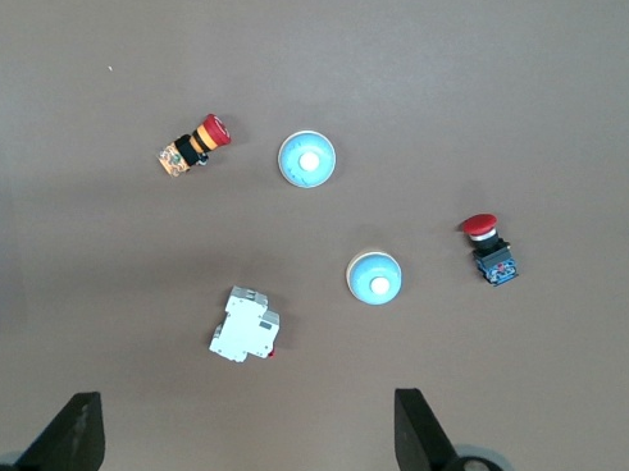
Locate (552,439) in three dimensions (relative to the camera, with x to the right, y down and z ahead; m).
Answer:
(0.304, 0.261, 0.661)

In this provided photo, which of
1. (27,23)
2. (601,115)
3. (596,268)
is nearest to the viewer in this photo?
(27,23)

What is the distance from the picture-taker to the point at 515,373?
2.088 ft

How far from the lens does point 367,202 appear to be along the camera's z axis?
576 millimetres

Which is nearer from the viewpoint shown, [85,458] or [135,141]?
[85,458]

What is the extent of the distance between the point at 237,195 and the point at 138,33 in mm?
206

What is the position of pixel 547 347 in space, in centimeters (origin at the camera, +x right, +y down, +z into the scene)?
(28.5, 13.7, 63.0)

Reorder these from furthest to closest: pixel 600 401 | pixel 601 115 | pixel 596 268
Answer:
pixel 600 401 → pixel 596 268 → pixel 601 115

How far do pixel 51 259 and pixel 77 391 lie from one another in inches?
6.88

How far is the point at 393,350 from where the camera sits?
621 mm

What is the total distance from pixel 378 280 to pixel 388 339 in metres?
0.099

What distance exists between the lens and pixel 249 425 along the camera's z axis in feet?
2.085

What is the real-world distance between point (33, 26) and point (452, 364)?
625 millimetres

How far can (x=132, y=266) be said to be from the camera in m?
0.579

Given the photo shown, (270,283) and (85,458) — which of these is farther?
(270,283)

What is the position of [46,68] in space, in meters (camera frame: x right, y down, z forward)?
(-0.296, -0.185, 0.521)

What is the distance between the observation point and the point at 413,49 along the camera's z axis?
1.766 feet

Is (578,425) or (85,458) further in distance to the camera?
(578,425)

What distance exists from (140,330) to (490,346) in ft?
1.409

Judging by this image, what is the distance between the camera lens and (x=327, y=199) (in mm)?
573

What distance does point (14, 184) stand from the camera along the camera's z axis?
548 millimetres

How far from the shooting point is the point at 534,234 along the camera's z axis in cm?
59.5

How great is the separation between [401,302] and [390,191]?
13.7cm
